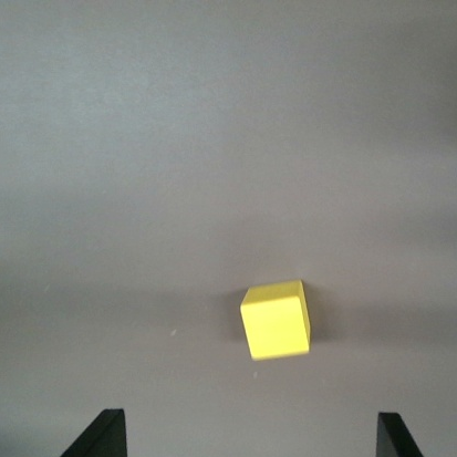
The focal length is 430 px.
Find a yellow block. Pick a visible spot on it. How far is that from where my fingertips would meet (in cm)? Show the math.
Where the fingertips would meet: at (255, 423), depth ≈ 16.4 cm
Yellow block: at (278, 321), depth ≈ 35.5 cm
Forward = object depth − fingertip depth = 35.5 − 16.4 = 19.1 cm
Right of the fingertips ≈ 0.6 cm
Down from the fingertips ≈ -1.5 cm
Total distance = √(forward² + right² + down²) = √(19.1² + 0.6² + (-1.5)²) = 19.2 cm
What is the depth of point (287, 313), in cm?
35.3
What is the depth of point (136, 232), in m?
0.393
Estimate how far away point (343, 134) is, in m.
0.357
